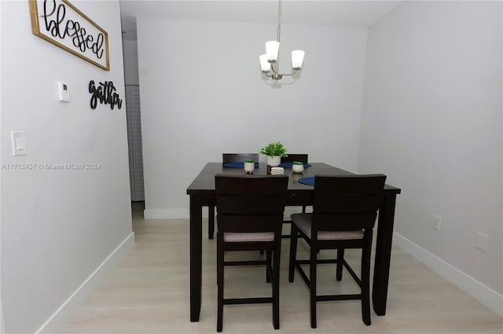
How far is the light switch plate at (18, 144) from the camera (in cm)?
128.2
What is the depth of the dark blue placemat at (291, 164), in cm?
264.3
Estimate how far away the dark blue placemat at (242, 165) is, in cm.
263.5
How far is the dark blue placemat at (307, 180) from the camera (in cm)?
185.2
